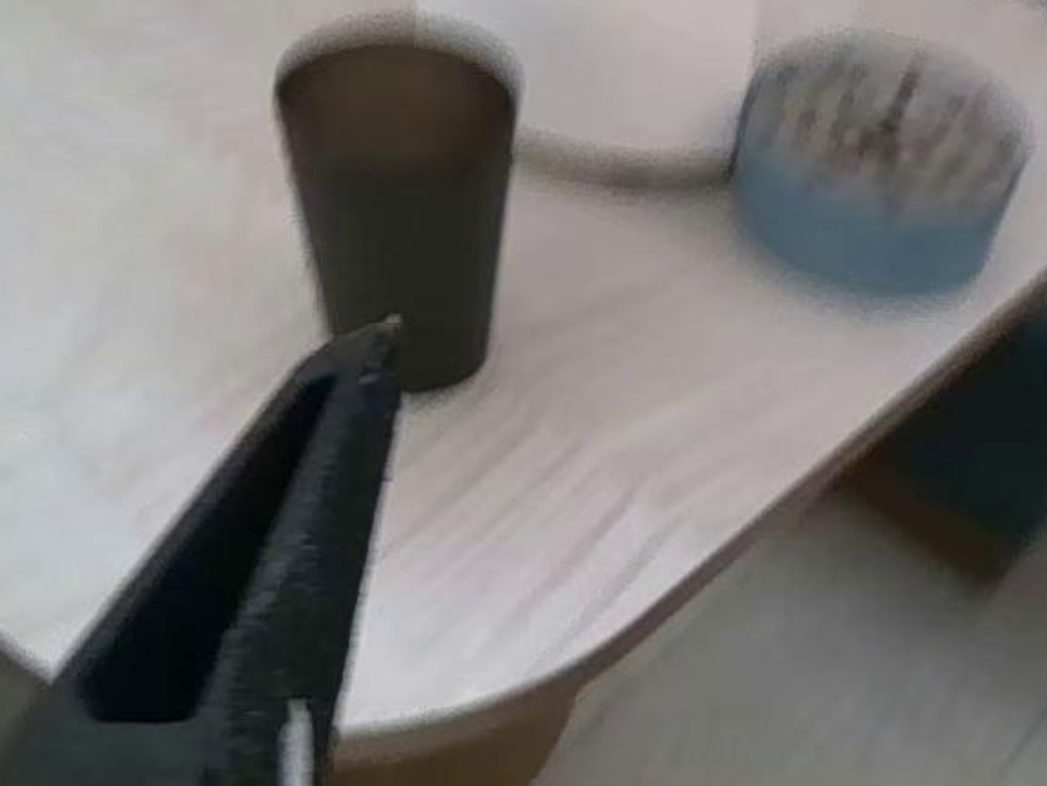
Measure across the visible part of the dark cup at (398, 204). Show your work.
Real size: about 6.4 cm
Edge pixels: (298, 204), (504, 204)
Apparent size = 504 - 298 = 206 px
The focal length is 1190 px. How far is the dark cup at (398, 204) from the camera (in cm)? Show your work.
Distance from the camera = focal length * real size / apparent size = 1190 * 6.4 / 206 = 37.0 cm
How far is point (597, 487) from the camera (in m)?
0.41
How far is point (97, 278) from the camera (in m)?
0.46
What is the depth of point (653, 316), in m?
0.48
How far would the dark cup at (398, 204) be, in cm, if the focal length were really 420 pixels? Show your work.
Distance from the camera = focal length * real size / apparent size = 420 * 6.4 / 206 = 13.0 cm
